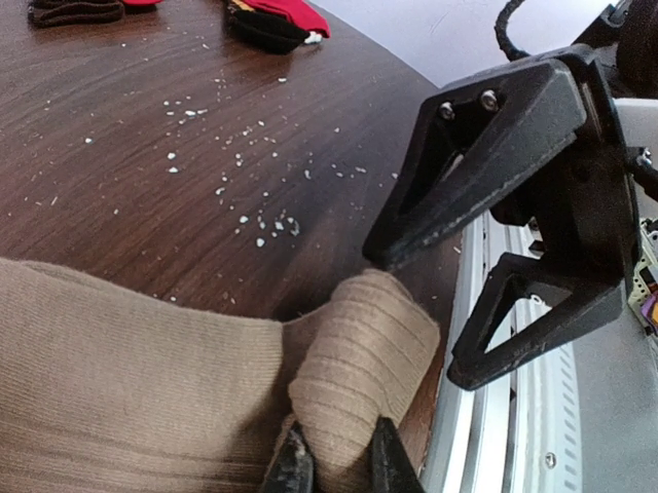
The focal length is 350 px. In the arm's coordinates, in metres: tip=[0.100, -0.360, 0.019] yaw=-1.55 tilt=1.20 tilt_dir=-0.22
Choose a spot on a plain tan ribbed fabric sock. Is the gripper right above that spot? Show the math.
Plain tan ribbed fabric sock: pixel (134, 392)
Spot straight below the gripper: (341, 433)
Offset right in the image ≈ -0.060 m
Offset up in the image ≈ 0.001 m
Image right, in the arm's axes = (cos(yaw), sin(yaw)) = (cos(-1.55), sin(-1.55)) = (0.021, -1.000)
Image up, in the arm's axes = (-sin(yaw), cos(yaw)) = (1.000, 0.021)
Move = offset right × image right + offset up × image up = -0.060 × (0.021, -1.000) + 0.001 × (1.000, 0.021) = (0.000, 0.060) m
New position = tip + move = (0.100, -0.360) + (0.000, 0.060) = (0.100, -0.300) m
Length of the move = √(0.000² + 0.060²) = 0.060 m
Lined up (within 0.02 m)? 0.060 ≥ 0.02, so no
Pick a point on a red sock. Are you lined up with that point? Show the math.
Red sock: pixel (309, 17)
Spot straight below the gripper: (341, 433)
Offset right in the image ≈ -0.045 m
Offset up in the image ≈ 0.388 m
Image right, in the arm's axes = (cos(yaw), sin(yaw)) = (cos(-1.55), sin(-1.55)) = (0.021, -1.000)
Image up, in the arm's axes = (-sin(yaw), cos(yaw)) = (1.000, 0.021)
Move = offset right × image right + offset up × image up = -0.045 × (0.021, -1.000) + 0.388 × (1.000, 0.021) = (0.387, 0.053) m
New position = tip + move = (0.100, -0.360) + (0.387, 0.053) = (0.487, -0.307) m
Length of the move = √(0.387² + 0.053²) = 0.391 m
Lined up (within 0.02 m)? 0.391 ≥ 0.02, so no
